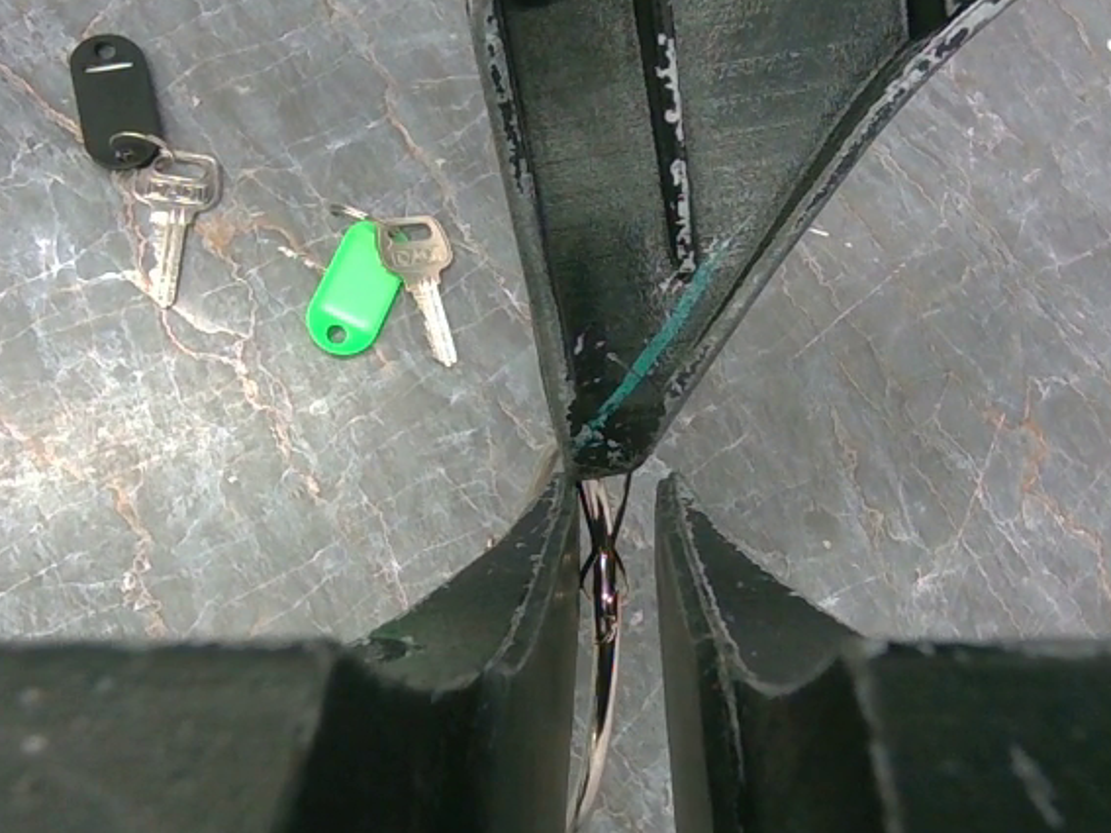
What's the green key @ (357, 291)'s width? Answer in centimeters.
roughly 2.3 centimeters
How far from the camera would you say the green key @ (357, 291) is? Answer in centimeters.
roughly 27.0 centimeters
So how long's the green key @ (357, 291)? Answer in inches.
roughly 1.5 inches
